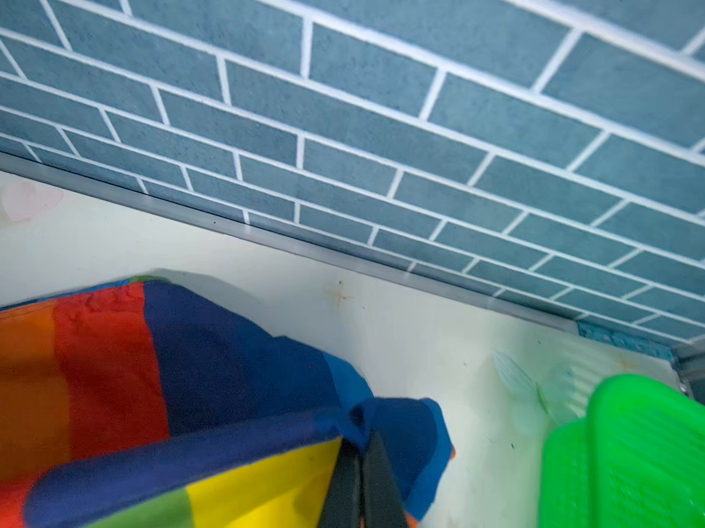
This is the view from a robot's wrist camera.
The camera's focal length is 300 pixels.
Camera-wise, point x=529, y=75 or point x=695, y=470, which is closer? Should be point x=529, y=75.
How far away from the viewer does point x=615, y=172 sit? The camera is 233 mm from point x=615, y=172.
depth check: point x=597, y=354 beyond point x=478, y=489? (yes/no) Yes
